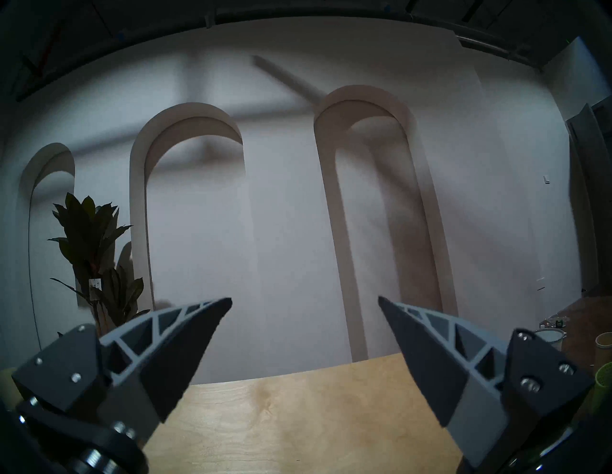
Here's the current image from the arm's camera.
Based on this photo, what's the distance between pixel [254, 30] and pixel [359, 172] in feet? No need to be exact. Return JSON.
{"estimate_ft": 5}
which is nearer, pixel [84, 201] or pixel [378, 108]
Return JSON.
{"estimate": "pixel [84, 201]"}
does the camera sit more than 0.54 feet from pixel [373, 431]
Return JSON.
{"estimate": true}
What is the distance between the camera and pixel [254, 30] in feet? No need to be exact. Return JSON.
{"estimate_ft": 6}
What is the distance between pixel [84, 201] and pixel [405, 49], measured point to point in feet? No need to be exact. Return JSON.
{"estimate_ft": 9}
